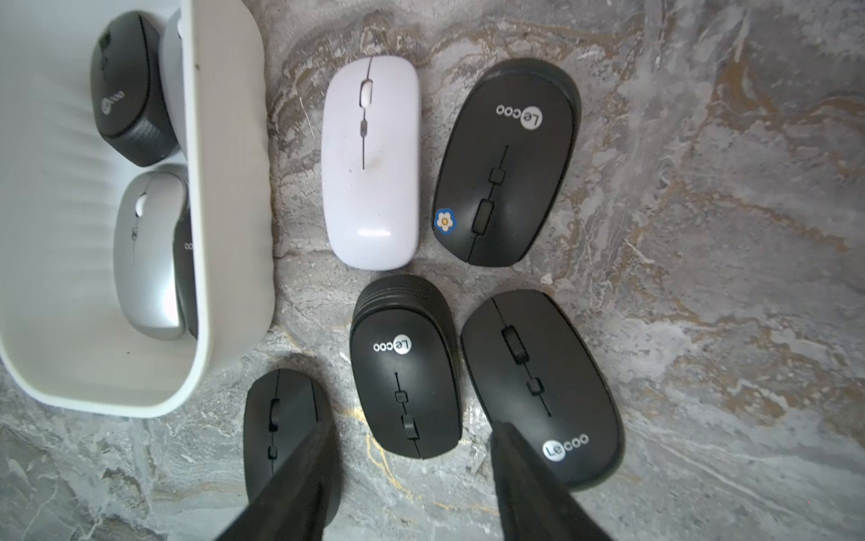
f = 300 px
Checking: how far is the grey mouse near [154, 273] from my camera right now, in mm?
203 mm
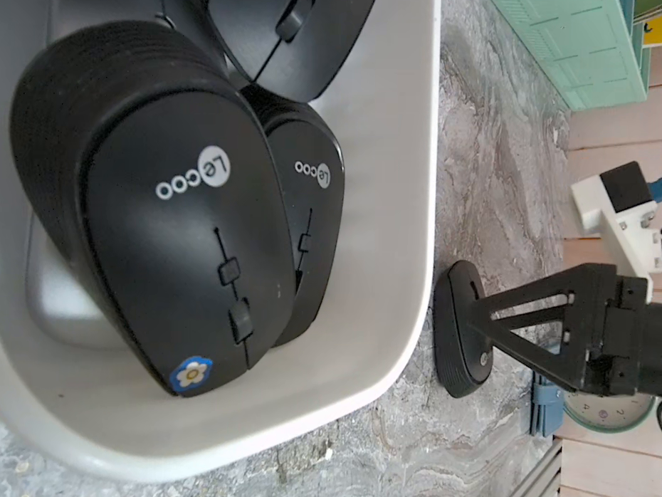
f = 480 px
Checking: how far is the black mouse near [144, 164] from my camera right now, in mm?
107 mm
